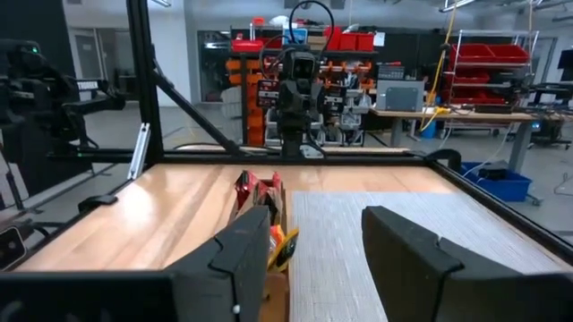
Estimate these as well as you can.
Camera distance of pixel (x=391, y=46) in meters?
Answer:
4.51
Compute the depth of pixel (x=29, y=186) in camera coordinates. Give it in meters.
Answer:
2.00
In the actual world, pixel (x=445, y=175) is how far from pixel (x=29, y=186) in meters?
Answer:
2.56
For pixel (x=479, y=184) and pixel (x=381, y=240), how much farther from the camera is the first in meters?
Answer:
2.44
